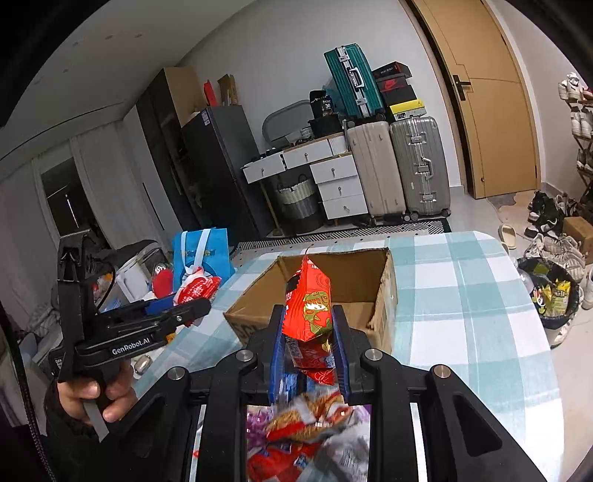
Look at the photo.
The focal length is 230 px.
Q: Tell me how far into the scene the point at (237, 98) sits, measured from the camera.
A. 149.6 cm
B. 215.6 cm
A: B
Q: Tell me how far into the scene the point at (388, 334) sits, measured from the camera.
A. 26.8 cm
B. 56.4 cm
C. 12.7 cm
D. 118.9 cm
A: A
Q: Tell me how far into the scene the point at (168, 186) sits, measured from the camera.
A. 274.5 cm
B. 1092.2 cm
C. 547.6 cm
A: A
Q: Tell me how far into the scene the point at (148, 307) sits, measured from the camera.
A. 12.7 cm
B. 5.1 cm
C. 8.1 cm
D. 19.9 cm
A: D
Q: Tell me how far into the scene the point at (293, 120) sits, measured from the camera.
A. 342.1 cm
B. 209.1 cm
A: B
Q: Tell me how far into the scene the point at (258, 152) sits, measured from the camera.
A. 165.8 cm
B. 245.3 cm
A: B
